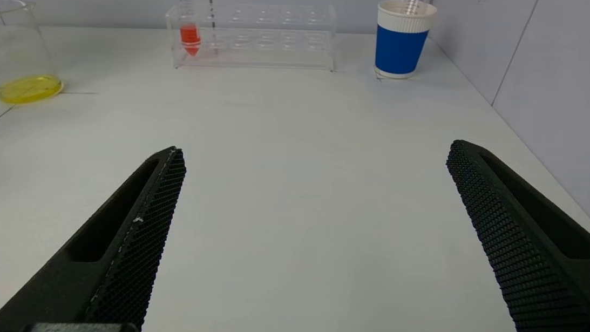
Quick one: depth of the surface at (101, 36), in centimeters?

Its depth is about 61.5 centimeters.

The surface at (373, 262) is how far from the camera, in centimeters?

Looks like 25.5 centimeters.

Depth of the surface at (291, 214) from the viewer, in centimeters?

29.1 centimeters or so.

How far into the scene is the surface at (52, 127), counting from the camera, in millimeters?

Looks like 383 millimeters.

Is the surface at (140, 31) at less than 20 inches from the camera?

no

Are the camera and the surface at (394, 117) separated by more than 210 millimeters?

yes

